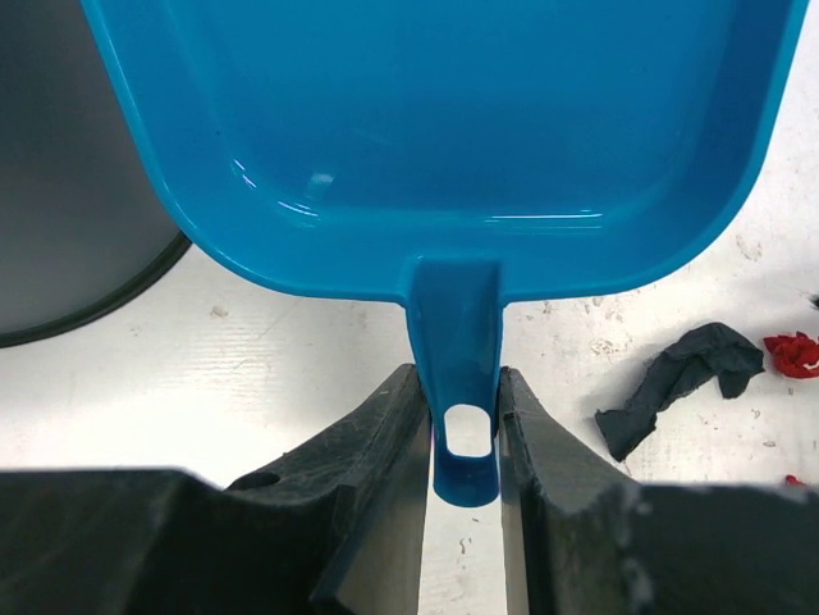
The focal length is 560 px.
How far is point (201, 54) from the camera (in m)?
0.109
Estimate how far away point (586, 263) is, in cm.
11.5
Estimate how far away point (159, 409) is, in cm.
29.0
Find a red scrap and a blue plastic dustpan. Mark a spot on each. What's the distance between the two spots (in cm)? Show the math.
Red scrap: at (797, 352), depth ≈ 40.3 cm
Blue plastic dustpan: at (444, 156), depth ≈ 11.9 cm
Gap in the image plane ≈ 24.8 cm
Depth gap = 40.3 − 11.9 = 28.4 cm
Straight-line distance = √(gap in the image plane² + depth gap²) = √(24.8² + 28.4²) = 37.7 cm
